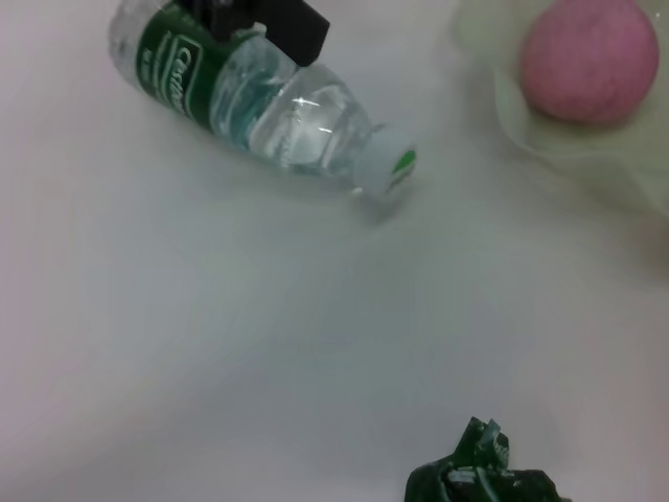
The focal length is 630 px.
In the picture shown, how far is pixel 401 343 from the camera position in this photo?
11.12 inches

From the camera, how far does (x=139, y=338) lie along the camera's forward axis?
29.2 centimetres

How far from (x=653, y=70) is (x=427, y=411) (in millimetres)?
195

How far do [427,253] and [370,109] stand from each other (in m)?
0.099

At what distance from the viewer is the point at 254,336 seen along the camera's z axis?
0.947 feet

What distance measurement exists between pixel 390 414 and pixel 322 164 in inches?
4.70

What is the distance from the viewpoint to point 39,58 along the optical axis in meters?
0.396

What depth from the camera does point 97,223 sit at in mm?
327

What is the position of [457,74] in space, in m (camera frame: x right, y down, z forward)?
(0.066, -0.102, 0.366)

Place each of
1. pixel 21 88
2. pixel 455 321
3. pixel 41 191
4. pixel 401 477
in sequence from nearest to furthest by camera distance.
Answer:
pixel 401 477 < pixel 455 321 < pixel 41 191 < pixel 21 88

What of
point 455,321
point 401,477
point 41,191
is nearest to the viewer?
point 401,477

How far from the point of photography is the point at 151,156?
13.73 inches

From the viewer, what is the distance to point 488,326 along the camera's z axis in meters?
0.284

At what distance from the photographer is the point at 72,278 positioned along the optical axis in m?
0.311

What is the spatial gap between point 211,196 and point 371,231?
0.087m

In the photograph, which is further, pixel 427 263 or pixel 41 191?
pixel 41 191

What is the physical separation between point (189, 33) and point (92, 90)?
0.340ft

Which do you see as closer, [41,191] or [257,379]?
[257,379]

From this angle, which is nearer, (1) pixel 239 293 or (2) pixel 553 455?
(2) pixel 553 455

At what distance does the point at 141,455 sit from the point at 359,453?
9.0 centimetres

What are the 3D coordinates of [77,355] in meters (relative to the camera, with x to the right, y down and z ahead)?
(-0.120, 0.047, 0.290)

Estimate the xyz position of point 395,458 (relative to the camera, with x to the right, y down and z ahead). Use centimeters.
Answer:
(2.2, 8.3, 25.7)

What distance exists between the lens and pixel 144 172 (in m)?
0.343
